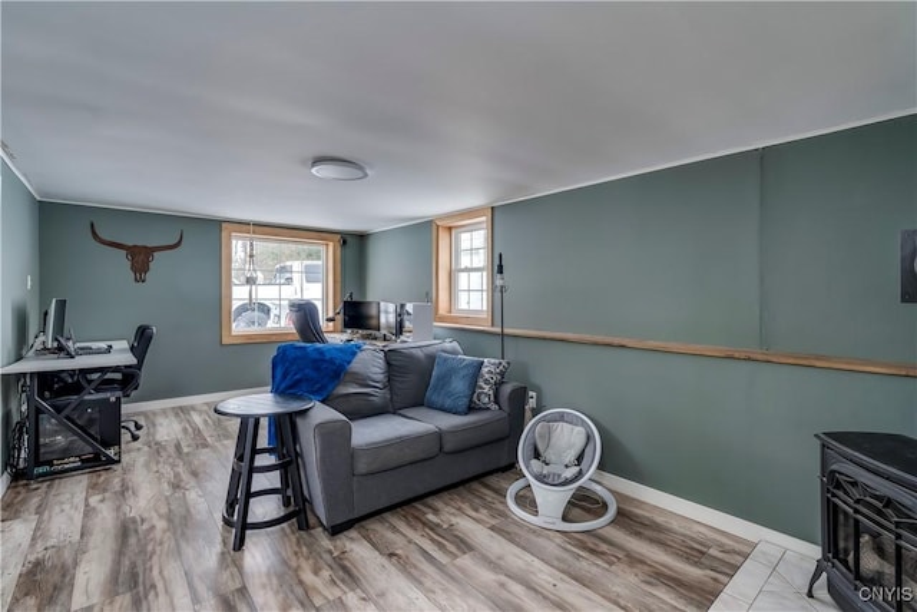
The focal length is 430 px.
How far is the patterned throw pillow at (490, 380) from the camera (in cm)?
330.3
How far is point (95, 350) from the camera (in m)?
3.684
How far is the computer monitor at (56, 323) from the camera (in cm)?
341.8
